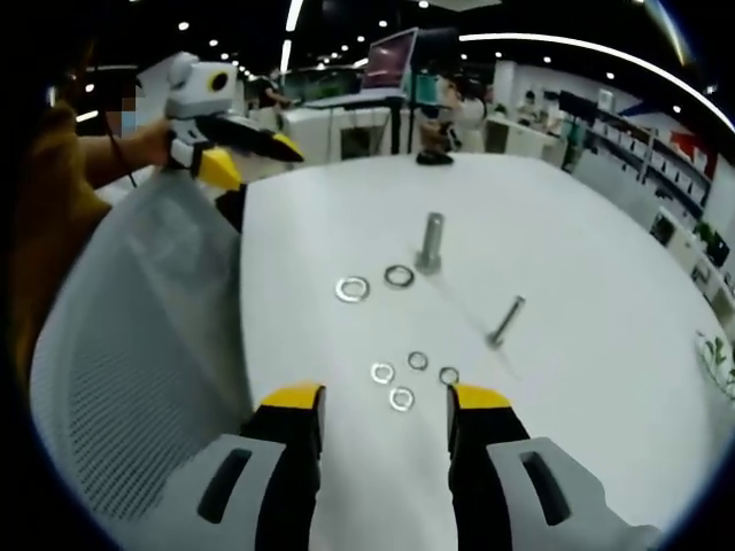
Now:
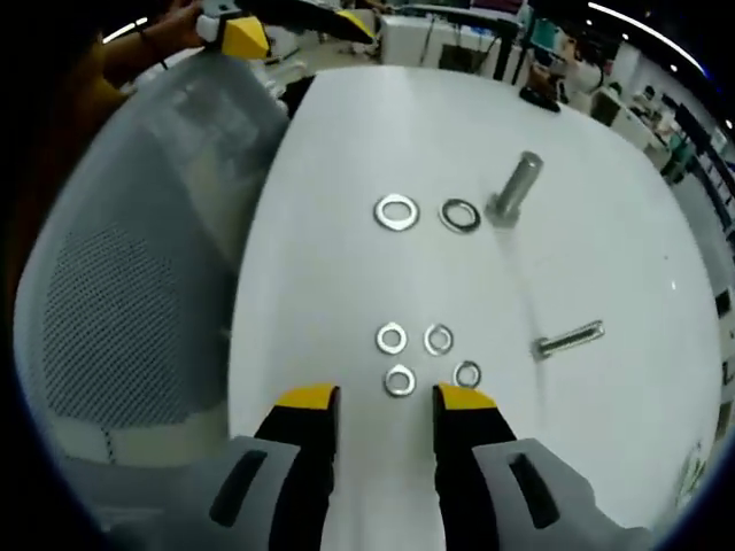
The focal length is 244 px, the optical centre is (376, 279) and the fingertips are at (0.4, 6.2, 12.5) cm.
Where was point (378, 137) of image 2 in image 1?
[317, 235]
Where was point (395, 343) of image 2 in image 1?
[387, 375]
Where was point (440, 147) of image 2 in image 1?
[366, 230]
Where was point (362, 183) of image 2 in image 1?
[318, 274]
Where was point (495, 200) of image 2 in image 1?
[420, 256]
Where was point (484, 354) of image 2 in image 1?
[453, 359]
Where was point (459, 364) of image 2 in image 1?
[439, 372]
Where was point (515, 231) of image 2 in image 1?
[442, 272]
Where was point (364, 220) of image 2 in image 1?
[330, 302]
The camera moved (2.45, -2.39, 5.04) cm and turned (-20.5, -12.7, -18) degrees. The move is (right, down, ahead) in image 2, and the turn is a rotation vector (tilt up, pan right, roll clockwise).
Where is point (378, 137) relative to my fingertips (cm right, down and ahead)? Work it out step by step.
In image 1: (317, 235)
Lens distortion: too large to triangulate
Depth ≈ 23.0 cm
Right of the camera ≈ 0.2 cm
Down from the camera ≈ -15.3 cm
Offset = (right, down, depth) - fingertips = (0.2, -15.3, 23.0) - (0.4, 6.2, 12.5) = (-0.2, -21.5, 10.5) cm
Between the fingers? no
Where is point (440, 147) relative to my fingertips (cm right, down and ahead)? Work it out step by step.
In image 1: (366, 230)
Lens distortion: too large to triangulate
Depth ≈ 22.4 cm
Right of the camera ≈ 6.7 cm
Down from the camera ≈ -13.9 cm
Offset = (right, down, depth) - fingertips = (6.7, -13.9, 22.4) - (0.4, 6.2, 12.5) = (6.3, -20.1, 9.9) cm
Between the fingers? no
